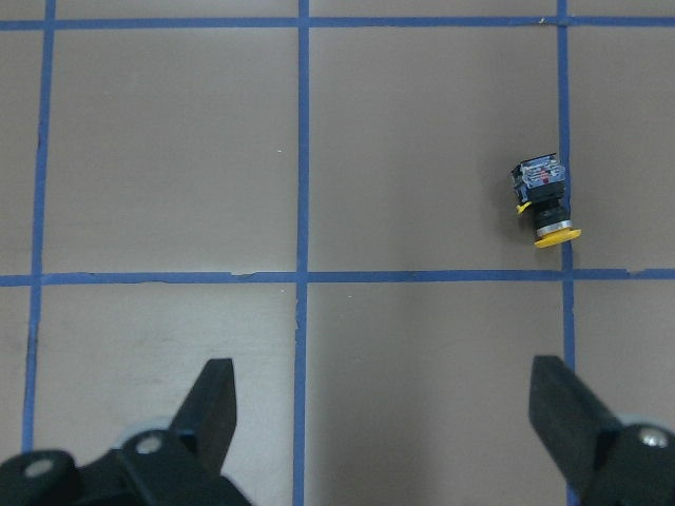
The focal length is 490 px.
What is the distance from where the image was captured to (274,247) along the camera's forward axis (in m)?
0.44

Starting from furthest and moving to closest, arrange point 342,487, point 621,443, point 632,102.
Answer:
1. point 632,102
2. point 342,487
3. point 621,443

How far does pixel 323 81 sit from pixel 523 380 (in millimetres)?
323

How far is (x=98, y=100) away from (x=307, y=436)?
1.168 feet

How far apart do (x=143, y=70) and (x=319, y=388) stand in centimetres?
32.9

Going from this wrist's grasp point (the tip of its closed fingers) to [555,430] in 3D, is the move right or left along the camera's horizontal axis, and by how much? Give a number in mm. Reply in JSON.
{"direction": "right", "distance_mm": 42}

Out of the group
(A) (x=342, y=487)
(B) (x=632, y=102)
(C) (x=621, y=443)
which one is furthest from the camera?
(B) (x=632, y=102)

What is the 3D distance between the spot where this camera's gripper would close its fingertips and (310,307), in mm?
282

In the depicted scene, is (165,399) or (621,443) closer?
(621,443)

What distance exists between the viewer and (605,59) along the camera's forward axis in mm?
456

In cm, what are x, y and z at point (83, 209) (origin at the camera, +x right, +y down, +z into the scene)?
(-23.5, -3.8, 44.1)

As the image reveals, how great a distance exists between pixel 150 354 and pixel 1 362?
13.1 cm

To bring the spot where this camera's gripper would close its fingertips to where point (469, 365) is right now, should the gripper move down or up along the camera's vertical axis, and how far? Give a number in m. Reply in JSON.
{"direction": "down", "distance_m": 0.062}

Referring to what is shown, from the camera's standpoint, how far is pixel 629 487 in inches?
3.17

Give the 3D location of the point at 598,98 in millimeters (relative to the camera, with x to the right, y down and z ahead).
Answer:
(233, -141, 454)

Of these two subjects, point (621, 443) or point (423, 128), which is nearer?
point (621, 443)

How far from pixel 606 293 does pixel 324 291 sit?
0.25 metres

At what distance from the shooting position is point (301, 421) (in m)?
0.43

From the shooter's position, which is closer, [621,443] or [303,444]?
[621,443]

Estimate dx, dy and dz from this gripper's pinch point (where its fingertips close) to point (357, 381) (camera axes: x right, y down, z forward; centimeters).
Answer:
(-0.2, 7.5, 27.4)

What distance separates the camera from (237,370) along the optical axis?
433 millimetres

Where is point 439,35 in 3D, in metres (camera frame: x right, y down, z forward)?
(0.086, -0.200, 0.456)

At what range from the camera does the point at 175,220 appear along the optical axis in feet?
1.45

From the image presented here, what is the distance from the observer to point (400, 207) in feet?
1.46

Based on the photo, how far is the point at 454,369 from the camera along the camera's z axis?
1.427ft

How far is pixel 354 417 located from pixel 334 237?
0.523 feet

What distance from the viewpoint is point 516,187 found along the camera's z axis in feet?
1.43
